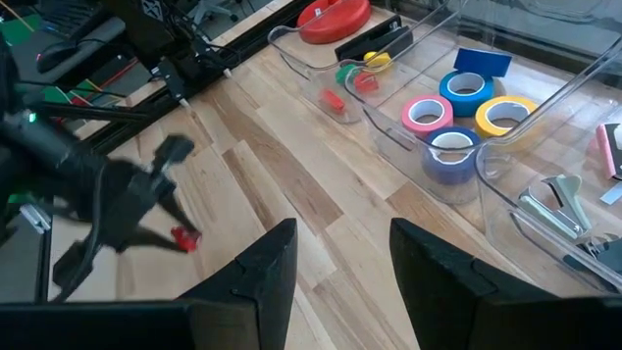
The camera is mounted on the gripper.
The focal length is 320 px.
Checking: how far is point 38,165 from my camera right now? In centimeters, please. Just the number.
28.1
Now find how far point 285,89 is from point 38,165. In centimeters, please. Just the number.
37.5
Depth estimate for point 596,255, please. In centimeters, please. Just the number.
24.7
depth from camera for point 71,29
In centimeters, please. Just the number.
105.1
